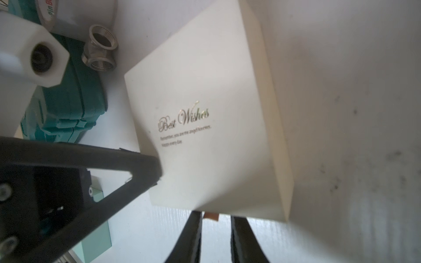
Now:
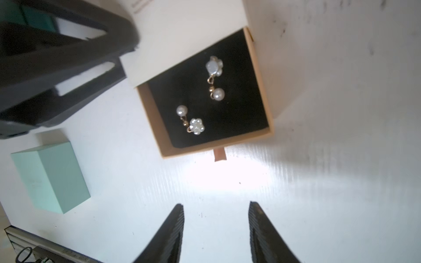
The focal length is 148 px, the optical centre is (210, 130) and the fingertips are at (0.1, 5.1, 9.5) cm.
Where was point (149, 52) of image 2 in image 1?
[170, 186]
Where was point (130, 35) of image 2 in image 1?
[154, 173]
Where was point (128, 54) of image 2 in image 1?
[152, 188]
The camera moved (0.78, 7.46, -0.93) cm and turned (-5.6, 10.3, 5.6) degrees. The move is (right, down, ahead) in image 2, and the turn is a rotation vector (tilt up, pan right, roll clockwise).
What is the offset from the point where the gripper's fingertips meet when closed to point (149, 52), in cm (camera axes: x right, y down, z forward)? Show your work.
Match in image 1: (170, 186)
Lens distortion: small
With the camera's turn undone = (170, 186) rotated by (5.6, -10.3, -5.6) degrees = (147, 178)
Shift in y = 178 − 52 = 126 px
Pixels from centre = 178 − 130 = 48 px
Depth = (focal length × move down − pixels from centre × move ahead) / shift = (148 × 7.46 − 48 × (-0.93)) / 126 = (1104.08 − (-44.64)) / 126 = 1148.72 / 126 = 9.1 cm
Right of the camera ≈ -3.8 cm
Down from the camera ≈ -4.4 cm
Offset = (right, down, depth) − fingertips = (-3.8, -4.4, 9.1) − (0.1, 5.1, 9.5) = (-3.9, -9.5, -0.4) cm
Between the fingers? no
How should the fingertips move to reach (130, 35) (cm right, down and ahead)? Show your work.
Match in image 1: (154, 173)
Lens distortion: small
With the camera's turn undone = (154, 173) rotated by (5.6, -10.3, -5.6) degrees = (127, 168)
Shift in y = 168 − 35 = 133 px
Pixels from centre = 168 − 130 = 38 px
Depth = (focal length × move down − pixels from centre × move ahead) / shift = (148 × 7.46 − 38 × (-0.93)) / 133 = (1104.08 − (-35.34)) / 133 = 1139.42 / 133 = 8.6 cm
Right of the camera ≈ -4.7 cm
Down from the camera ≈ -5.2 cm
Offset = (right, down, depth) − fingertips = (-4.7, -5.2, 8.6) − (0.1, 5.1, 9.5) = (-4.8, -10.3, -0.9) cm
Between the fingers? no
